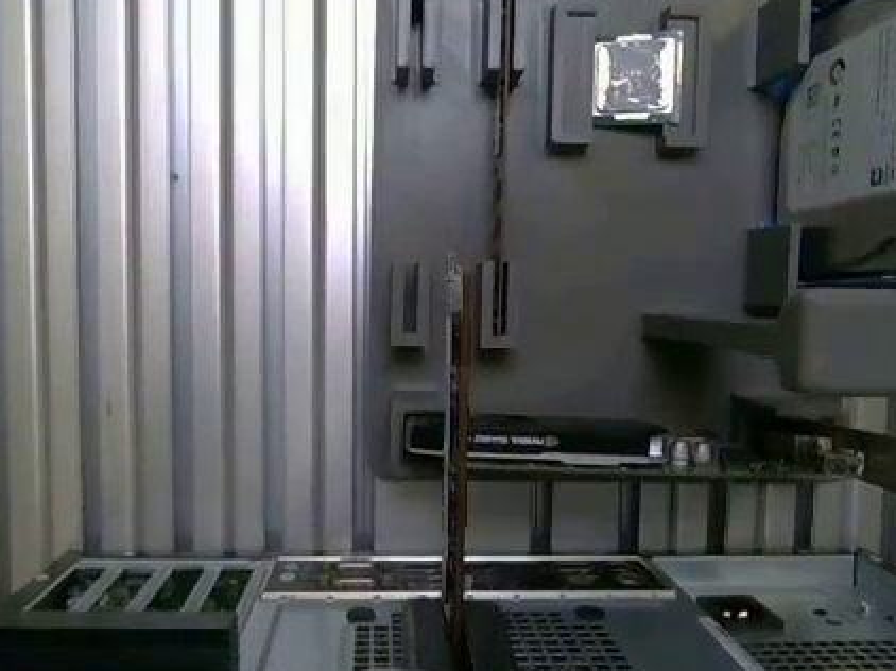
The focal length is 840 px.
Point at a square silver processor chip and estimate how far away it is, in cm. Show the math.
Position in the image: (638, 90)
Edges: (636, 35), (636, 124)
Size in the image = 124 - 35 = 89 px
Actual size ≈ 3.6 cm
Depth = focal length * actual size / size in the image = 840 * 3.6 / 89 = 34.0 cm
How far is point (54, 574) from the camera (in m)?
0.345
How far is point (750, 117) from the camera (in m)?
0.350
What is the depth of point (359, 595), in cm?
31.3
